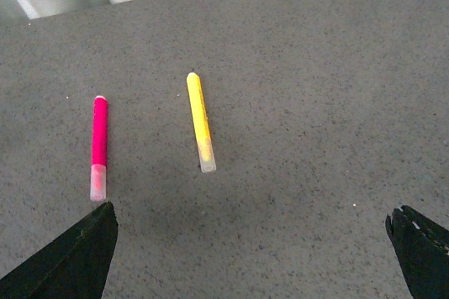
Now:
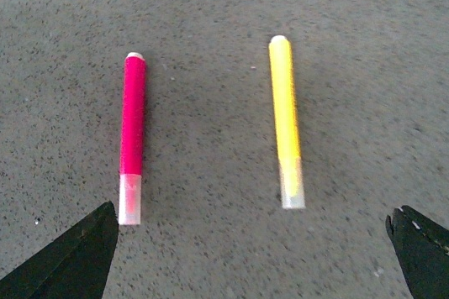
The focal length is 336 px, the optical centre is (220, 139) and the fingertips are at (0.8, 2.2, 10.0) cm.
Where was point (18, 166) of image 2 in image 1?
[20, 177]
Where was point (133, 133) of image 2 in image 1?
[100, 142]
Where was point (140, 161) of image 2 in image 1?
[105, 158]
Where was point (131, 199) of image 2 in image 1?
[98, 181]
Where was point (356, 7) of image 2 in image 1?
[241, 53]
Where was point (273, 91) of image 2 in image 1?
[191, 104]
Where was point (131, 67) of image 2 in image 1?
[98, 103]
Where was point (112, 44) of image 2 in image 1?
[85, 95]
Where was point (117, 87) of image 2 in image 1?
[89, 119]
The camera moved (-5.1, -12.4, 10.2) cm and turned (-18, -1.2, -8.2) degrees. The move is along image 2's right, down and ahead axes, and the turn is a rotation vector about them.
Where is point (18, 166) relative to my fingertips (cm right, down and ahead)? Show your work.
Same point in image 1: (20, 177)
Lens distortion: small
With the camera's turn undone = (20, 177) rotated by (18, 1.2, 8.2) degrees = (28, 42)
Shift in y = 42 − 166 = -124 px
Pixels from centre = 42 − 139 = -97 px
Depth = (focal length × move down − pixels from centre × move ahead) / shift = (336 × (-12.4) − (-97) × 10.2) / (-124) = (-4166.4 − (-989.4)) / (-124) = -3177 / (-124) = 25.6 cm
Right of the camera ≈ -15.6 cm
Down from the camera ≈ 2.1 cm
From the fingertips = (right, down, depth) − fingertips = (-15.6, 2.1, 25.6) − (0.8, 2.2, 10.0) = (-16.4, -0.1, 15.6) cm
If I closed now, would that point be between the fingertips? no
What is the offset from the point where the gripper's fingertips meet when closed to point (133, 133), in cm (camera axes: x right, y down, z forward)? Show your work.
Same point in image 1: (100, 142)
Lens distortion: small
With the camera's turn undone = (100, 142) rotated by (18, 1.2, 8.2) degrees = (110, 16)
Shift in y = 16 − 133 = -117 px
Pixels from centre = 16 − 139 = -123 px
Depth = (focal length × move down − pixels from centre × move ahead) / shift = (336 × (-12.4) − (-123) × 10.2) / (-117) = (-4166.4 − (-1254.6)) / (-117) = -2911.8 / (-117) = 24.9 cm
Right of the camera = (x − centre x) × depth / focal length = (133 − 220) × 24.9 / 336 = -6.4 cm
Down from the camera = (y − centre y) × depth / focal length = (133 − 139) × 24.9 / 336 = -0.4 cm
From the fingertips = (right, down, depth) − fingertips = (-6.4, -0.4, 24.9) − (0.8, 2.2, 10.0) = (-7.2, -2.6, 14.9) cm
If I closed now, would that point be between the fingertips? no
